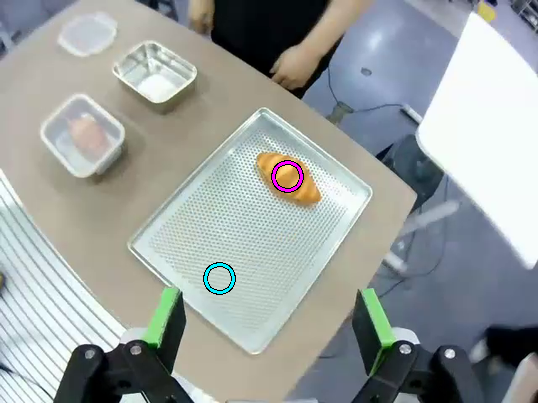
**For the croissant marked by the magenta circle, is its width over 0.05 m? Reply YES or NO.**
YES.

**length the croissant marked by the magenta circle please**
0.137 m.

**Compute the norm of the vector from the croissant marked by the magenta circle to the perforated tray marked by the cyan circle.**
0.222 m.

